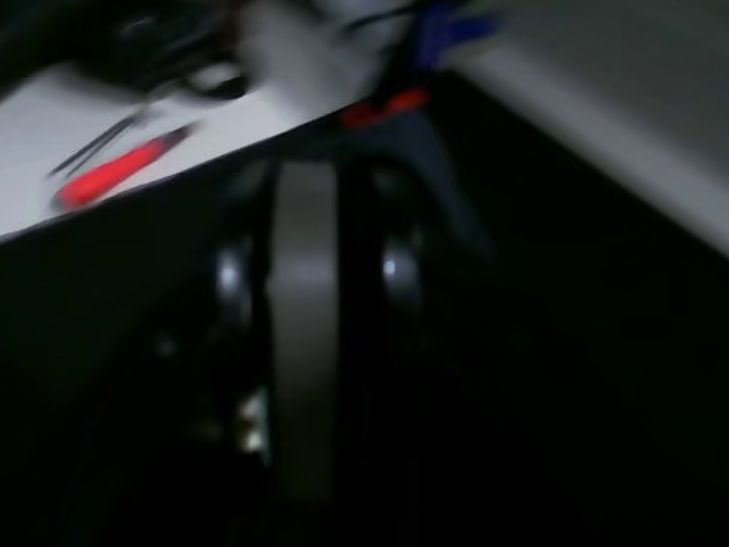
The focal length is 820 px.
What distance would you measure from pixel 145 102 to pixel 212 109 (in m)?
0.055

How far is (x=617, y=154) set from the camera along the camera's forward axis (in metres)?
0.591

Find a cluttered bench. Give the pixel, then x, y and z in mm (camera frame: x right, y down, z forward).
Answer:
[6, 143], at (-267, -97, 595)

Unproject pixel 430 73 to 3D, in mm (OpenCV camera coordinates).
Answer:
(53, -164, 666)

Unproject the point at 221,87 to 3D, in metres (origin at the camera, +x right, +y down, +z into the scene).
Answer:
(-0.117, -0.152, 0.653)

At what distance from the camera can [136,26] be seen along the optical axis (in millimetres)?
659

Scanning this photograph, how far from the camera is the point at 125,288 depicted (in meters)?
0.494

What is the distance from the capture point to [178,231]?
530 mm

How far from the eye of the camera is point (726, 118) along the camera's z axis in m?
0.546

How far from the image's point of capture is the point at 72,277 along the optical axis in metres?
0.500

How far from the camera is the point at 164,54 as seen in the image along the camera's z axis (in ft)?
2.107

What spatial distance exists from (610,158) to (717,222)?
0.286ft

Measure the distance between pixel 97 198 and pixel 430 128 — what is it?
247 millimetres

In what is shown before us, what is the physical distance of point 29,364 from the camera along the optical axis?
0.452m
